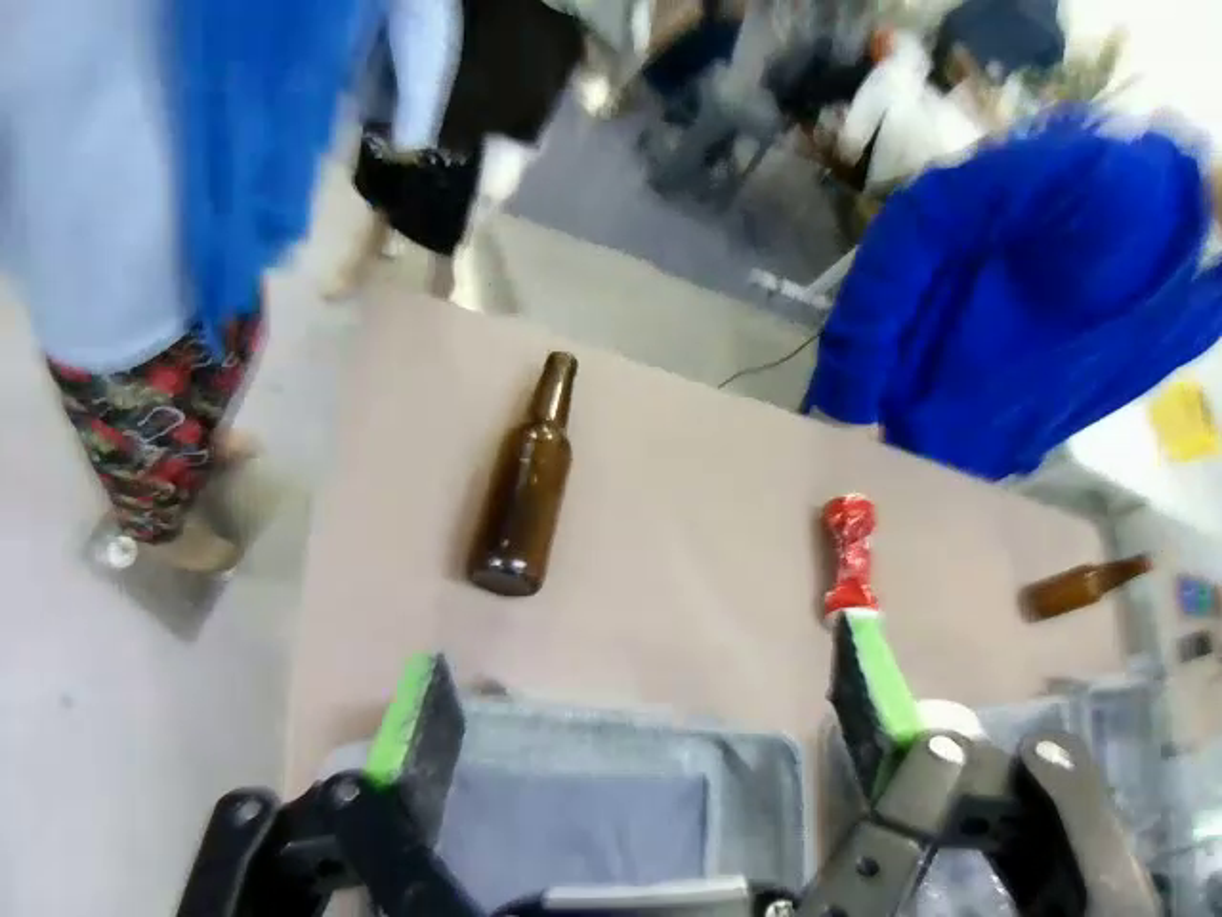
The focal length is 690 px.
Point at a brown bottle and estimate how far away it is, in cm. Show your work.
Location: (510, 549)
Opposite edges: (497, 466), (564, 481)
Span in the image = √((564 - 497)² + (481 - 466)²) = 69 px
Physical span ≈ 4.8 cm
Distance = focal length · physical span / span in the image = 690 · 4.8 / 69 = 48.0 cm
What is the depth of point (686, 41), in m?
2.40
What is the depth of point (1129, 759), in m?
0.75
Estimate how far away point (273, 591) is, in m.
1.22
